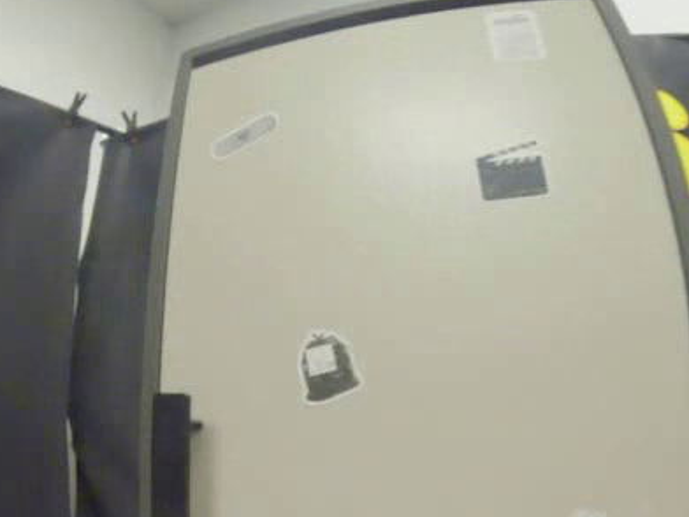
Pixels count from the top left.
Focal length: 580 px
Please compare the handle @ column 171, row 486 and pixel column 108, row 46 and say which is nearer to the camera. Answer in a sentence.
Between the handle @ column 171, row 486 and pixel column 108, row 46, the one that comes first in depth is the handle @ column 171, row 486.
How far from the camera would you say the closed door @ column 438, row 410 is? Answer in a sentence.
In this image, the depth of the closed door @ column 438, row 410 is roughly 13.2 inches.
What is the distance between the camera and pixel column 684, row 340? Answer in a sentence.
The range from the camera to pixel column 684, row 340 is 11.4 inches.
